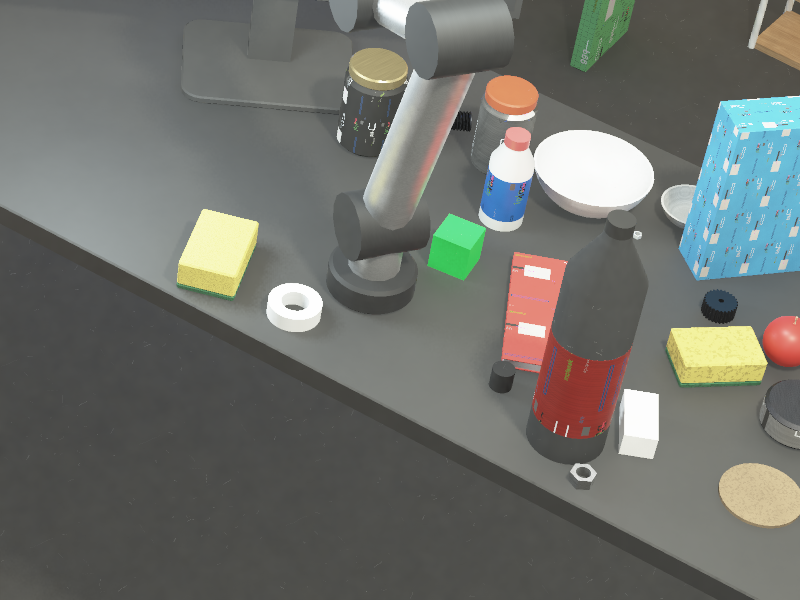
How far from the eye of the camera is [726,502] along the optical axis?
8.395 feet

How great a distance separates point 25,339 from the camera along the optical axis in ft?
12.191

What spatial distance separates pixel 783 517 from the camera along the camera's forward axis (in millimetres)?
2554

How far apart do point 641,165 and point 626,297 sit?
53.6 cm

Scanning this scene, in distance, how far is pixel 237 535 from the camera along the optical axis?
3469 mm

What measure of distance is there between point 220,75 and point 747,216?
27.28 inches

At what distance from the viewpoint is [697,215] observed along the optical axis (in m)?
2.820

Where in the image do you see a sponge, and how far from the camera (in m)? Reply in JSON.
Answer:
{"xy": [217, 255], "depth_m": 2.694}

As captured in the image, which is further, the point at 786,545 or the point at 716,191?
the point at 716,191

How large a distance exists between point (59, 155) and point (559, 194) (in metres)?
0.602

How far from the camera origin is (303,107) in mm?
2975

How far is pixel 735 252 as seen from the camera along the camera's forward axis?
282.5 centimetres

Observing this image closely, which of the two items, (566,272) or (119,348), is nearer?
(566,272)

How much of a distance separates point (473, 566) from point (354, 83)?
0.914 m

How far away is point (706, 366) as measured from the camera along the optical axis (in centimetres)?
267.6

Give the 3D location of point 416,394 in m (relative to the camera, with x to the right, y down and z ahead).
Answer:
(0.018, 0.104, 2.624)

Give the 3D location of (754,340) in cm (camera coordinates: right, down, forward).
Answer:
(40.6, 4.6, 271.8)

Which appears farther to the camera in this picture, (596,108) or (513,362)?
(596,108)
